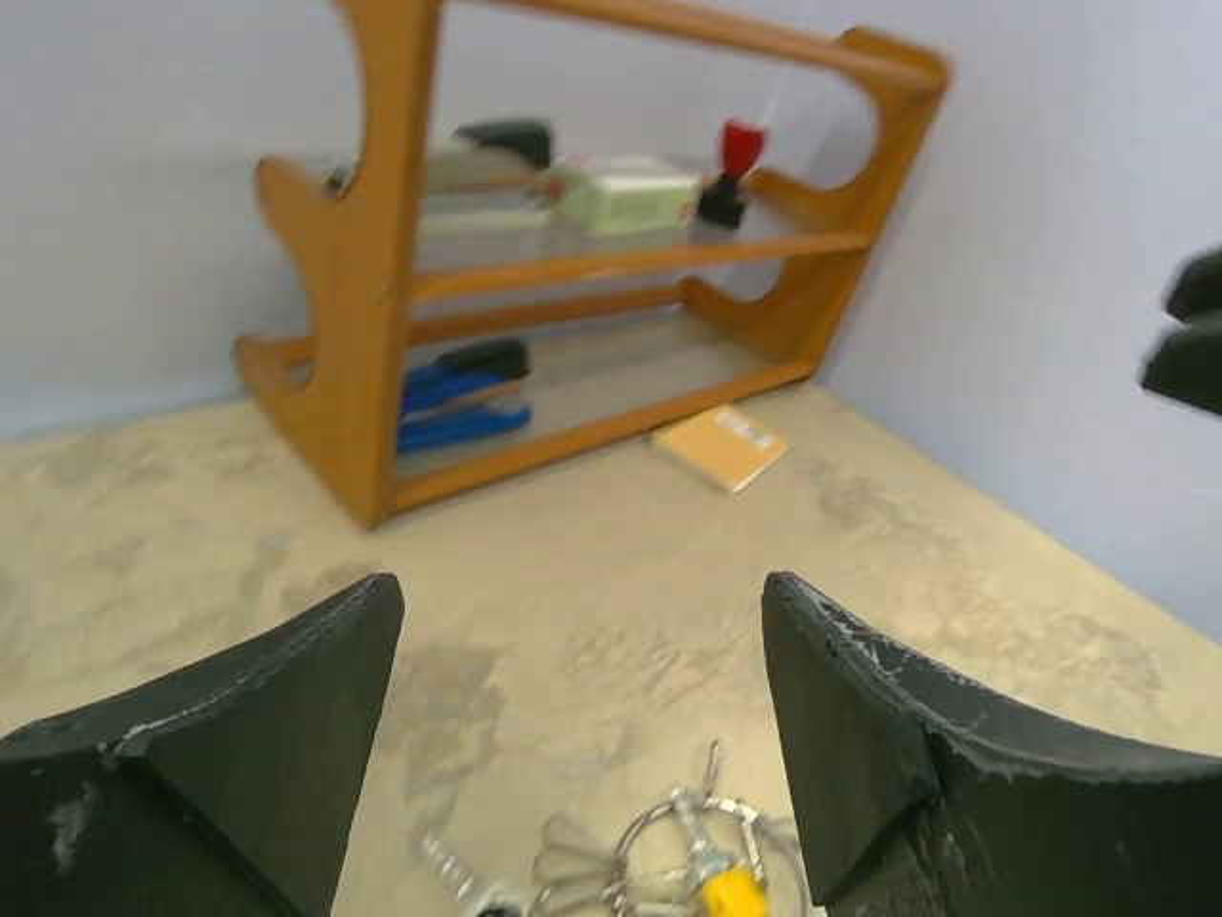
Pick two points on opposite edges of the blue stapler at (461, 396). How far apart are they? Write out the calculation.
Physical size ≈ 6.2 cm
Endpoints: (451, 351), (471, 438)
Size in the image = √((471 - 451)² + (438 - 351)²) = 89 px
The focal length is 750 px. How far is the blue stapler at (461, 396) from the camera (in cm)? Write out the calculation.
Depth = focal length · physical size / size in the image = 750 · 6.2 / 89 = 52.2 cm
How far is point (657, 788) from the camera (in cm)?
35.5
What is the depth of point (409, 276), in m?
0.348
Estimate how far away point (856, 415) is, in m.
0.739
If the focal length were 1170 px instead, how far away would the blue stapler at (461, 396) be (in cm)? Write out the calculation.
Depth = focal length · physical size / size in the image = 1170 · 6.2 / 89 = 81.5 cm
